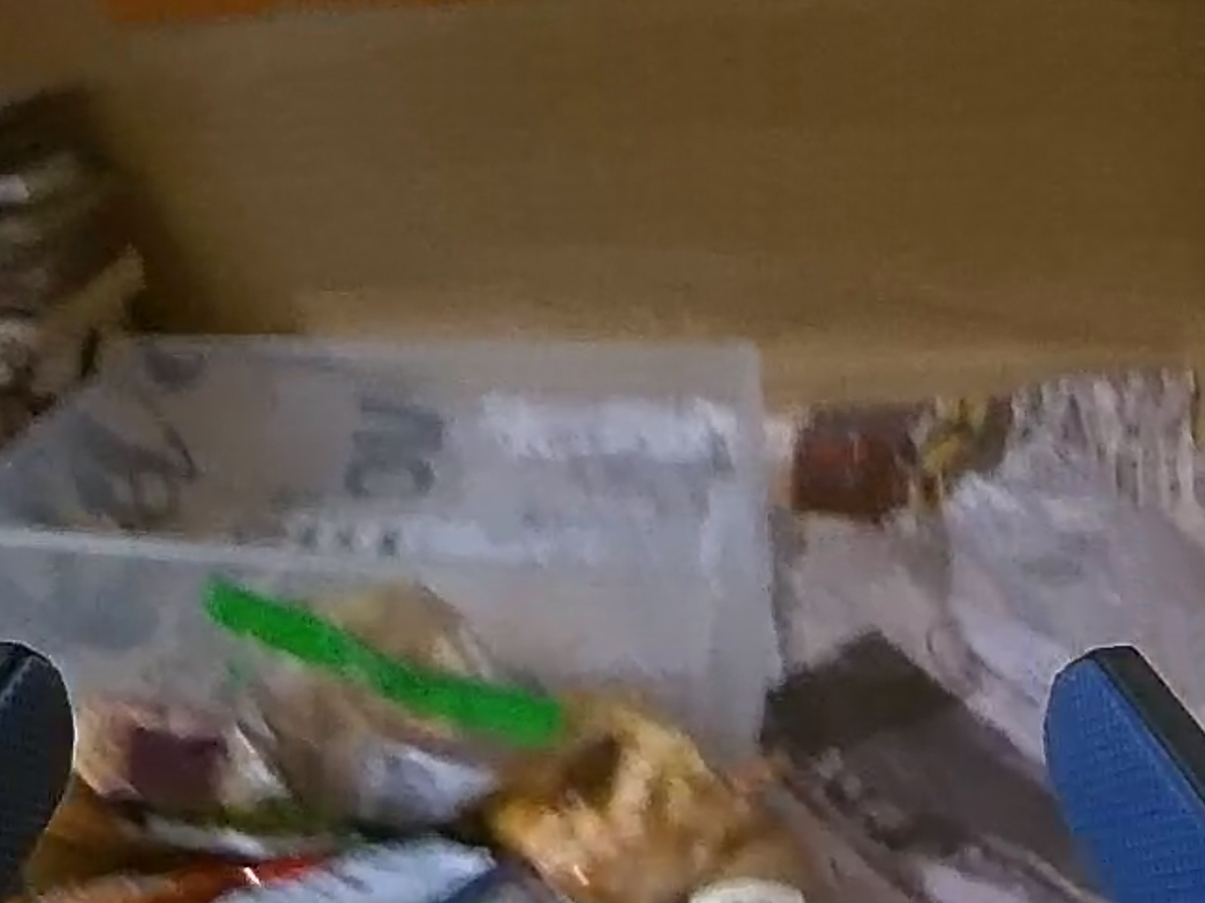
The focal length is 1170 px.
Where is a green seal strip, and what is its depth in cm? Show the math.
Pixel: (291, 631)
Edge pixels: (204, 604), (561, 734)
Apparent size = sqrt((561 - 204)^2 + (734 - 604)^2) = 380 px
Actual size ≈ 8.5 cm
Depth = focal length * actual size / apparent size = 1170 * 8.5 / 380 = 26.2 cm
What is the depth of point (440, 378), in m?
0.485
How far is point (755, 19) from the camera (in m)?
0.470
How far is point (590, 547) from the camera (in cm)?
44.5
